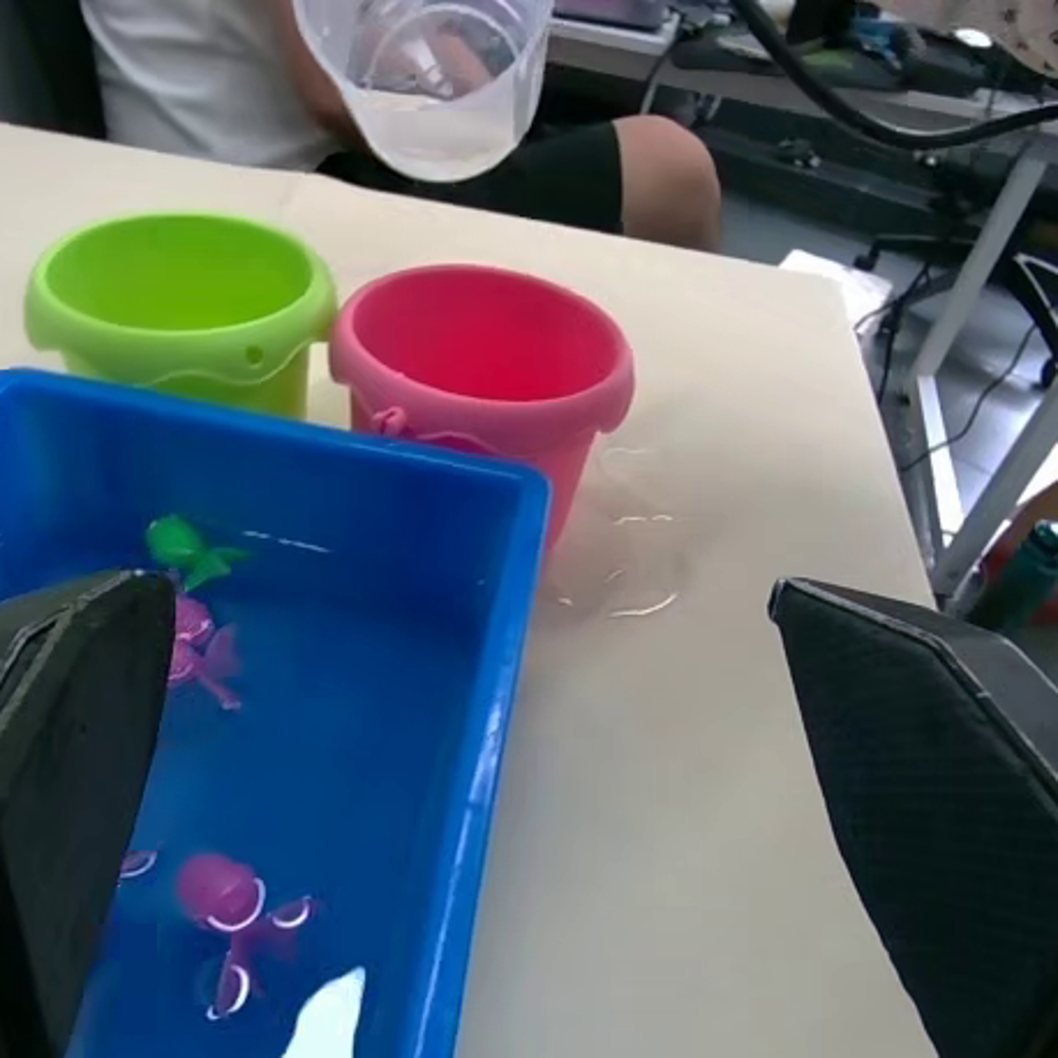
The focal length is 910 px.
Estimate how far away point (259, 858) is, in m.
0.253
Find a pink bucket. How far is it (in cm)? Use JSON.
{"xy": [477, 359], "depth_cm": 40.7}
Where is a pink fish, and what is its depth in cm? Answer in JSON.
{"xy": [218, 890], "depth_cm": 24.4}
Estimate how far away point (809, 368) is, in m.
0.579
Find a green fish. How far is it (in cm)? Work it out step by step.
Position in the image: (172, 541)
Endpoints: (161, 518), (220, 577)
Apparent size = √((220 − 161)² + (577 − 518)²) = 83 px
True size ≈ 3.0 cm
Distance from the camera = focal length × true size ÷ apparent size = 910 × 3.0 ÷ 83 = 32.9 cm
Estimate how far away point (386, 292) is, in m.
0.378
